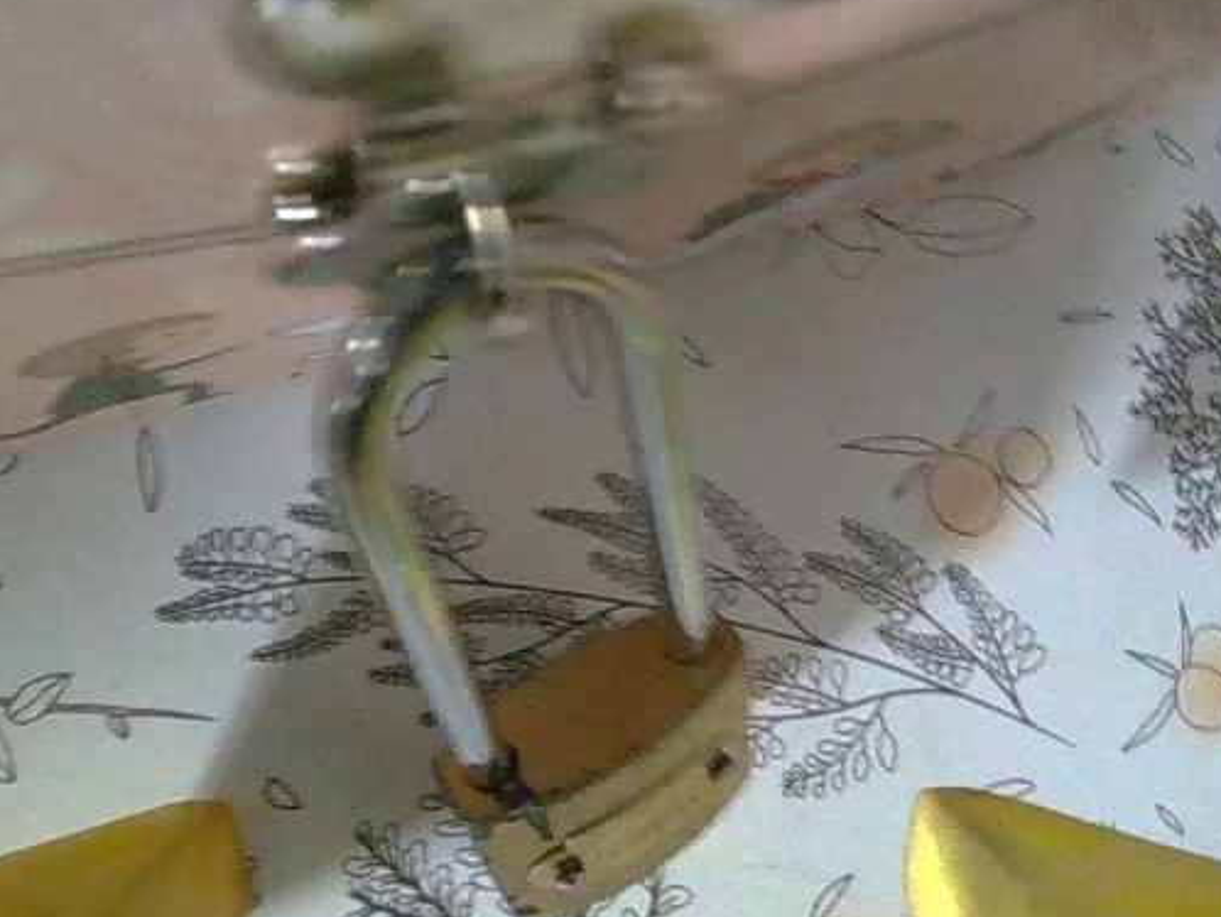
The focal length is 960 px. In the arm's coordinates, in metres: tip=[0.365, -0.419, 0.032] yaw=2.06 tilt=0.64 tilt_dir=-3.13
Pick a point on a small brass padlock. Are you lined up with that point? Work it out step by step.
Small brass padlock: pixel (592, 768)
Going straight down, the gripper lands at: (573, 843)
Gap right in the image ≈ 0.003 m
Gap up in the image ≈ 0.008 m
Image right, in the arm's axes = (cos(yaw), sin(yaw)) = (cos(2.06), sin(2.06)) = (-0.470, 0.883)
Image up, in the arm's axes = (-sin(yaw), cos(yaw)) = (-0.883, -0.470)
Move = gap right × image right + gap up × image up = 0.003 × (-0.470, 0.883) + 0.008 × (-0.883, -0.470) = (-0.008, -0.001) m
Goal = tip + move = (0.365, -0.419) + (-0.008, -0.001) = (0.357, -0.420) m
Distance to move = √((-0.008)² + (-0.001)²) = 0.008 m
Lined up (within 0.02 m)? 0.008 < 0.02, so yes
